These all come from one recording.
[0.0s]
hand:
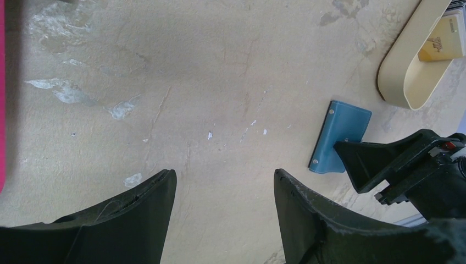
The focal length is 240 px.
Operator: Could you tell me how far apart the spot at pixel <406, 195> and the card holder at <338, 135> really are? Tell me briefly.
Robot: roughly 0.109 m
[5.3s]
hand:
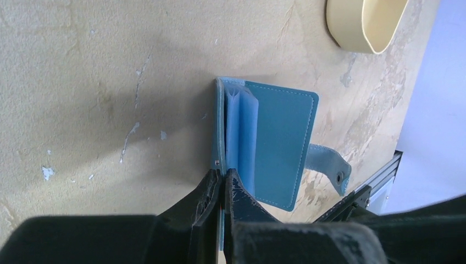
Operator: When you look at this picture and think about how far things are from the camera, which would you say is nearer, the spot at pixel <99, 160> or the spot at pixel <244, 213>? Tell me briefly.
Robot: Closer: the spot at pixel <244, 213>
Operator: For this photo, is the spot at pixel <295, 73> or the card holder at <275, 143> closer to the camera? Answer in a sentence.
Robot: That would be the card holder at <275, 143>.
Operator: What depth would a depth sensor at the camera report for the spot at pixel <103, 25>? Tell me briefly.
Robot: Roughly 0.130 m.
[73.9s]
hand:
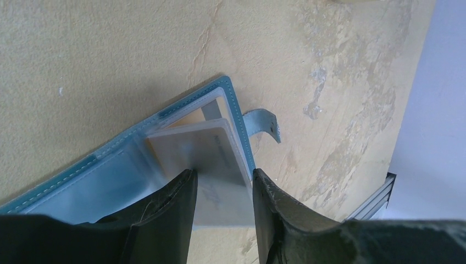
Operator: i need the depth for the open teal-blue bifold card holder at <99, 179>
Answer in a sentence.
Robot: That's 0.134 m.
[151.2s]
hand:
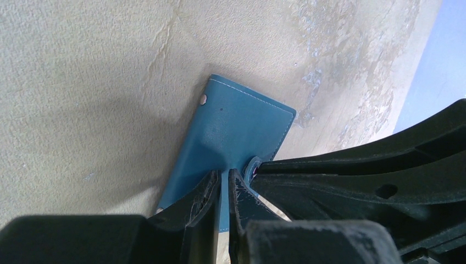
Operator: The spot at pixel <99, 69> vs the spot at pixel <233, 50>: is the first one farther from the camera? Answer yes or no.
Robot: No
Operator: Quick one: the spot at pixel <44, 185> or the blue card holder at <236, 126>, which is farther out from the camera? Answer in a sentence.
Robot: The blue card holder at <236, 126>, it's more distant.
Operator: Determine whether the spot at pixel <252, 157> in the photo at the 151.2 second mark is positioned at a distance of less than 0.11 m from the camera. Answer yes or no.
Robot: No
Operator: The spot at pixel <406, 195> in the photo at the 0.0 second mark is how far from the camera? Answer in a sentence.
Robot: It's about 0.255 m away.
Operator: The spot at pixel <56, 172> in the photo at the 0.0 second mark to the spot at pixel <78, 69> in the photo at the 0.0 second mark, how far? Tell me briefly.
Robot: Just about 0.084 m.
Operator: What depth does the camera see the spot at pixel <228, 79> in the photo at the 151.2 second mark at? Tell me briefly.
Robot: About 0.150 m from the camera.
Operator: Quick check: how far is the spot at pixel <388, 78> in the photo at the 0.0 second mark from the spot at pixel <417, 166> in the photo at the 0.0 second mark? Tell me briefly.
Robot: ~0.155 m
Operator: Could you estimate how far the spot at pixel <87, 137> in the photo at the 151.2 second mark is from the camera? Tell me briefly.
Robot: 0.108 m.
